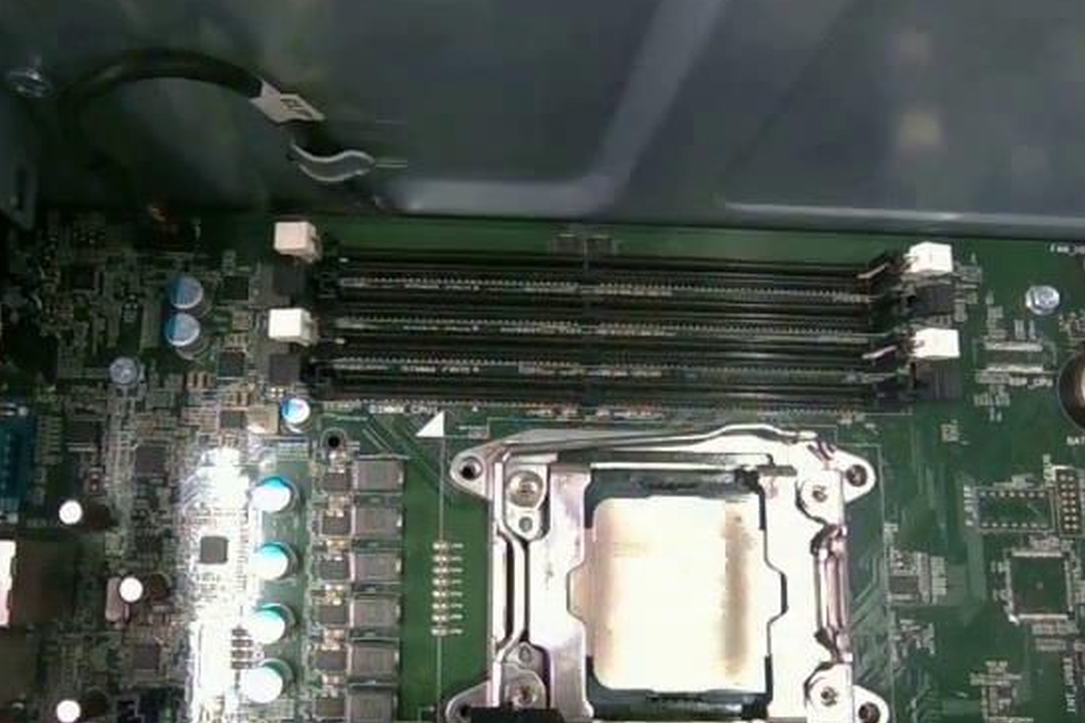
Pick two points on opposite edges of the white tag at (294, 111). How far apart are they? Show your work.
True span ≈ 1.2 cm
Edge pixels: (256, 97), (315, 120)
Span in pixels = √((315 − 256)² + (120 − 97)²) = 63 px
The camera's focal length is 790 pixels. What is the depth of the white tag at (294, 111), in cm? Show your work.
Depth = focal length × true span / span in pixels = 790 × 1.2 / 63 = 15.0 cm
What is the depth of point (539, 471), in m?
0.186
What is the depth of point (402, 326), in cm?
19.2
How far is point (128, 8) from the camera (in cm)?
12.8
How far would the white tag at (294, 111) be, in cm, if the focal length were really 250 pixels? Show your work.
Depth = focal length × true span / span in pixels = 250 × 1.2 / 63 = 4.8 cm
